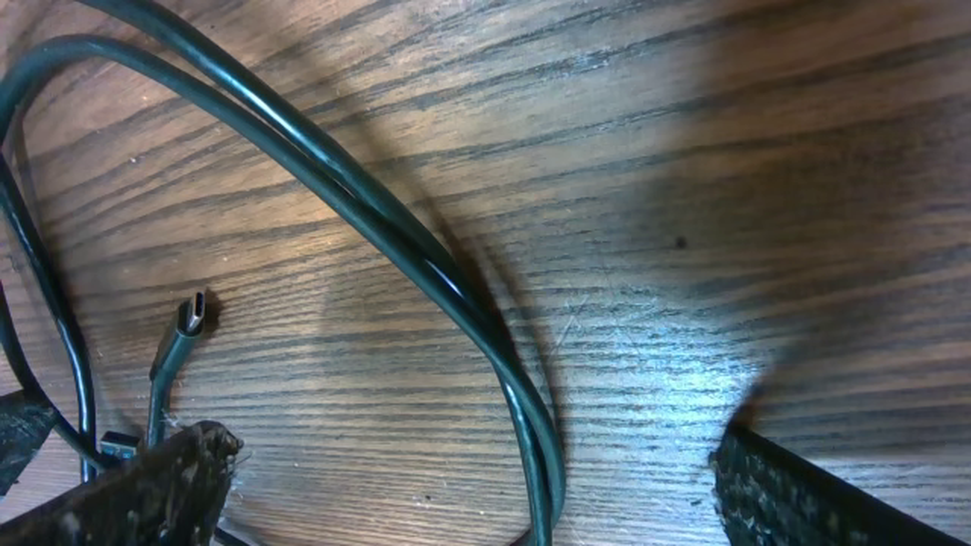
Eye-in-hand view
<question>What three-part shift, in the hand's frame, reaches the small plug at x=194, y=317?</question>
<answer>Left: 7.5 centimetres, up: 0.7 centimetres, forward: 3.9 centimetres</answer>
